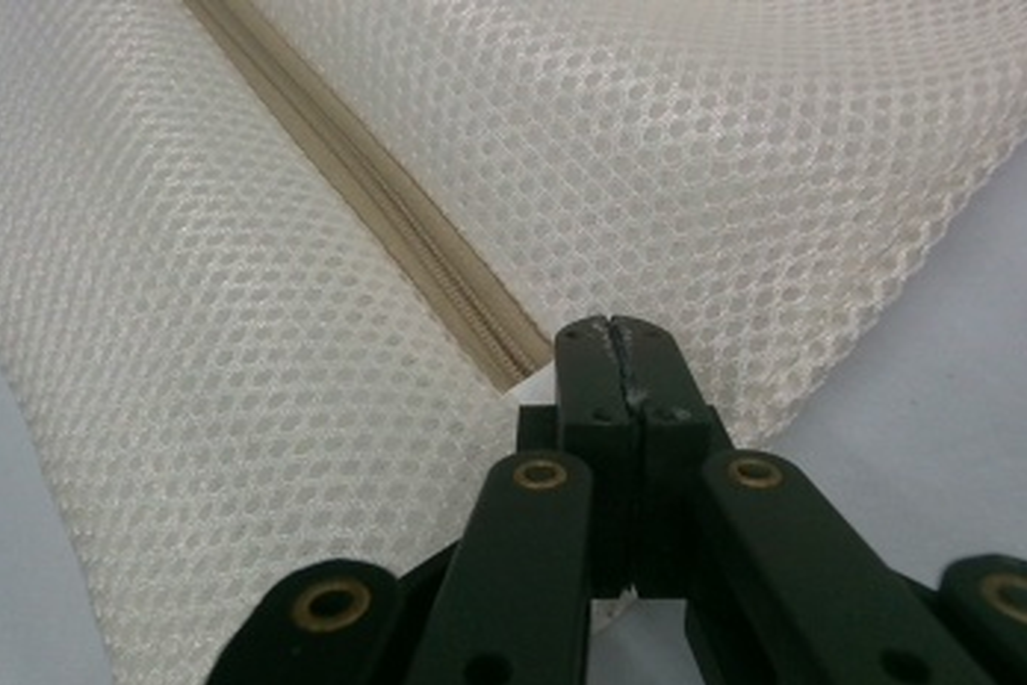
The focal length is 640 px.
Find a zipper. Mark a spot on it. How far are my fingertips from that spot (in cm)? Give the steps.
Where the fingertips would meet: at (622, 391), depth ~ 11.2 cm
Zipper: at (376, 208), depth ~ 12.2 cm
Forward = object depth - fingertip depth = 12.2 - 11.2 = 1.0 cm
Right of the fingertips ~ -4.6 cm
Down from the fingertips ~ -3.4 cm
Straight-line distance = sqrt(forward**2 + right**2 + down**2) = sqrt(1.0**2 + (-4.6)**2 + (-3.4)**2) = 5.8 cm
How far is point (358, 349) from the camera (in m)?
0.098
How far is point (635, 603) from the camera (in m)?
0.088
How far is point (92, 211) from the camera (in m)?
0.124
